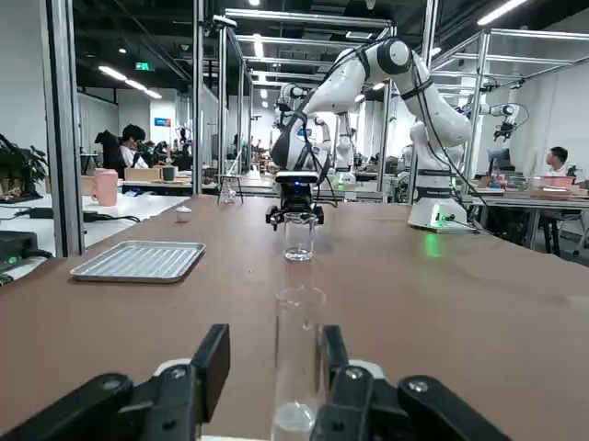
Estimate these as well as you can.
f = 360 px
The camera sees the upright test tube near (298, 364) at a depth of 143 millimeters.
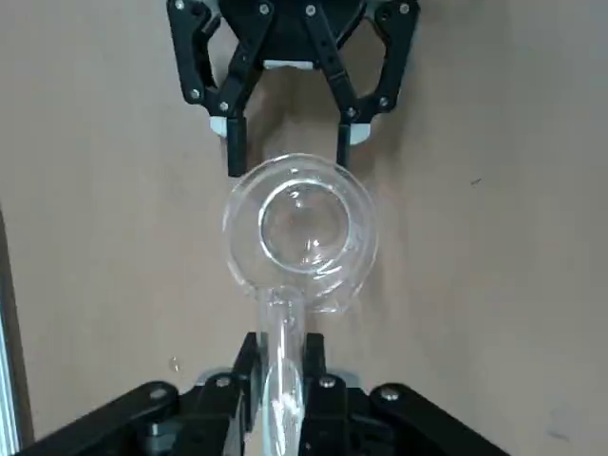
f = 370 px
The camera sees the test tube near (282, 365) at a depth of 142 millimeters.
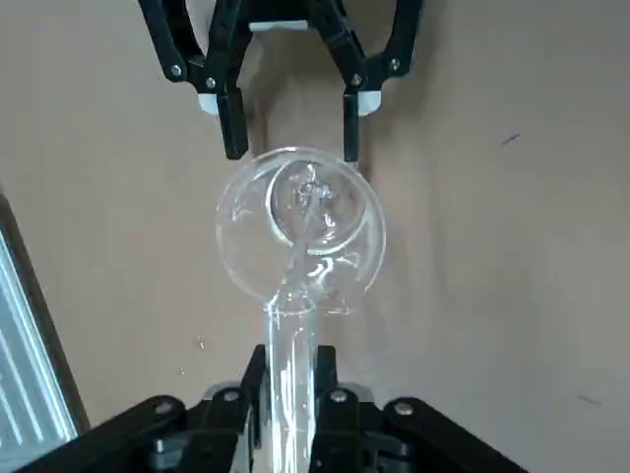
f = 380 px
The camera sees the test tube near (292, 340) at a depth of 149 millimeters.
